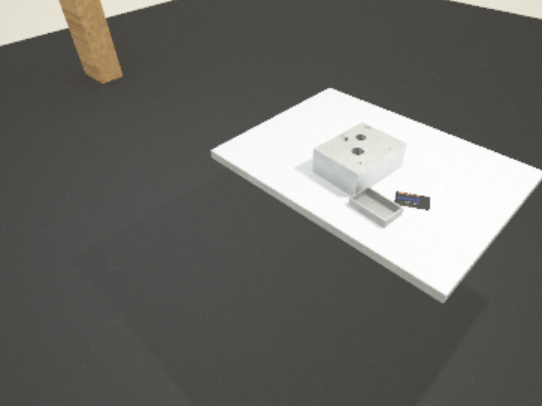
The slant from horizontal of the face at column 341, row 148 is 0°.
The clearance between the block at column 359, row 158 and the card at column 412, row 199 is 5.5 cm.
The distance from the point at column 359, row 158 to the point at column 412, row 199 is 17.0 cm.
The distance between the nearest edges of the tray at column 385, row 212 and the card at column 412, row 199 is 1.6 cm.
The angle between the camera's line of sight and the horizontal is 41°.
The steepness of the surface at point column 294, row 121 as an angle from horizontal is 0°.
